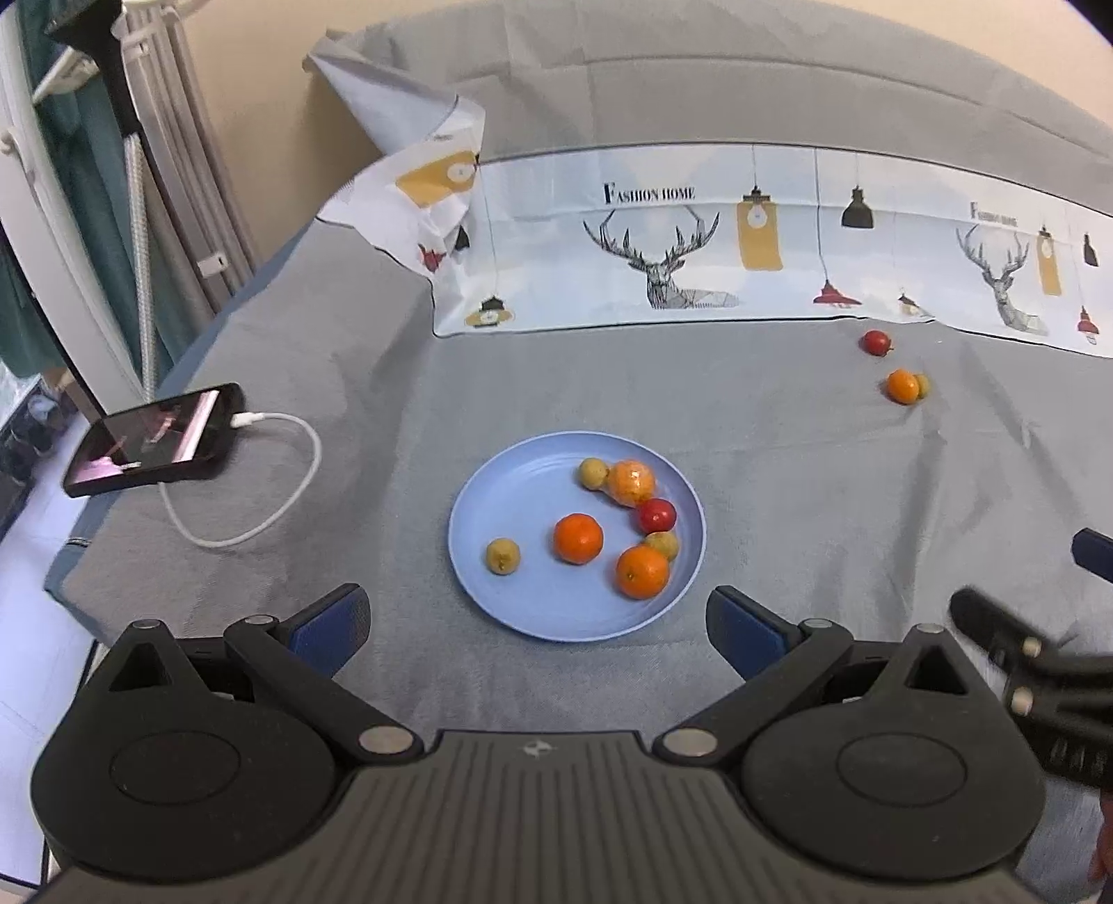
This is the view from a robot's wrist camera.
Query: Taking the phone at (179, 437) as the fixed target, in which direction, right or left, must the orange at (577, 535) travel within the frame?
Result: left
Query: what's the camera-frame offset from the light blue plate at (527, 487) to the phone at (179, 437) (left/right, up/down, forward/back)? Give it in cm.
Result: left 22.6 cm / up 3.7 cm / back 16.0 cm
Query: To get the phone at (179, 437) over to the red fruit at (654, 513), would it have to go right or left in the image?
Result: right
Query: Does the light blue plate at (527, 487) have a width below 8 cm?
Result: no
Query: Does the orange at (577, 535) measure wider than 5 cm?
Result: no
